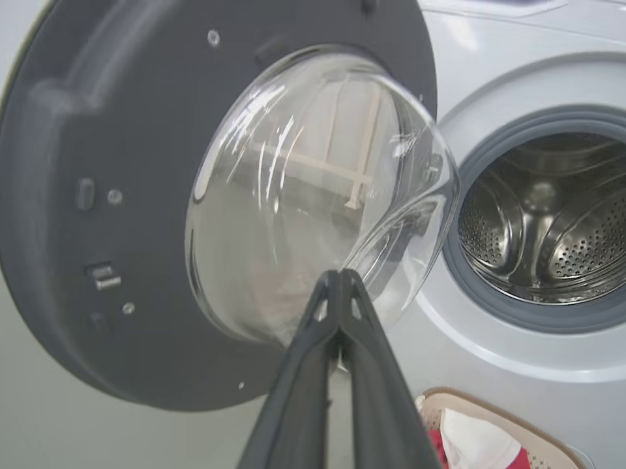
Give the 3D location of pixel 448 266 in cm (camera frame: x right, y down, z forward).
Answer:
(23.1, 5.6, 53.2)

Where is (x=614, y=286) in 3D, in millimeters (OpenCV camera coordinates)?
(441, 77, 425)

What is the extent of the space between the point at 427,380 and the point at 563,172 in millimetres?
494

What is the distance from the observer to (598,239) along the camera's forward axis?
0.595 metres

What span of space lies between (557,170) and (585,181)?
0.177 feet

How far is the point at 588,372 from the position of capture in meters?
0.451

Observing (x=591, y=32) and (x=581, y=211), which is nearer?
(x=591, y=32)

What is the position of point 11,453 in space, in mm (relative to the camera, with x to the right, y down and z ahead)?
(-451, 327, 483)

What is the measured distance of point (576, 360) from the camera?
461 mm

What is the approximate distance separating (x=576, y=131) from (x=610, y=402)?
0.406 metres

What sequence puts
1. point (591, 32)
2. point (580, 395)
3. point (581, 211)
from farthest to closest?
point (581, 211) → point (580, 395) → point (591, 32)

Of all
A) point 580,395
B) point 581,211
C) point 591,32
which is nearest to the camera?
point 591,32

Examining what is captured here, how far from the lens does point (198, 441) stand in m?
0.551

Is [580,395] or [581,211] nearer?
[580,395]

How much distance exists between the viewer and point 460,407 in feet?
1.809

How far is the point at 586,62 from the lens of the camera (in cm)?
35.7

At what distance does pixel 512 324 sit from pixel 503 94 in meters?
0.364

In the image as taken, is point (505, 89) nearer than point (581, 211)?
Yes

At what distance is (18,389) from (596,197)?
1131 mm

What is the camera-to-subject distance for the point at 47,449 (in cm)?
50.1

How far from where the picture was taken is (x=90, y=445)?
51.8 cm

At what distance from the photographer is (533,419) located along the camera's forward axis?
1.669 feet

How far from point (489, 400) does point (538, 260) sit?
0.349 meters
